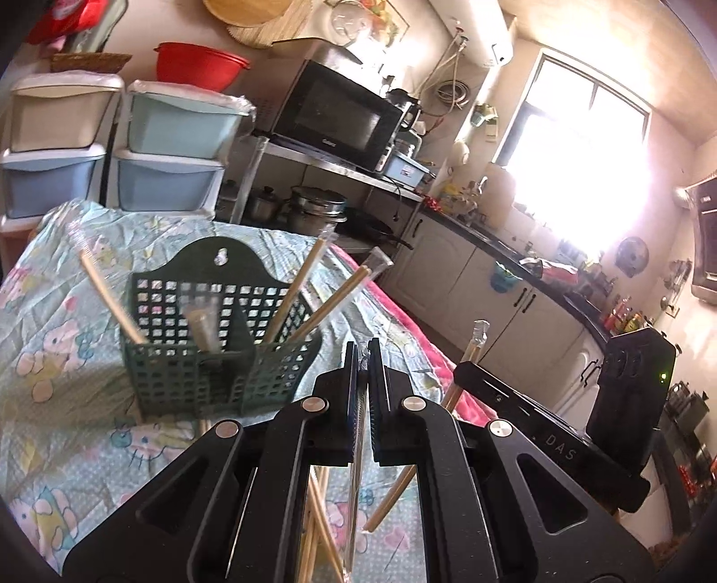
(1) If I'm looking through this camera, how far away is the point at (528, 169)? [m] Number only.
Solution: 1.721
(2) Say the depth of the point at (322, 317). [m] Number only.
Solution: 0.243
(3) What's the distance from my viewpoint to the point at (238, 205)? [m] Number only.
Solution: 0.712
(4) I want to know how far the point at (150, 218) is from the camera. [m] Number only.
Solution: 0.464
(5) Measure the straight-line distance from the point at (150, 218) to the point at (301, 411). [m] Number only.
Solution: 0.612
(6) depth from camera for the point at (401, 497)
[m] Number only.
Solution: 0.230
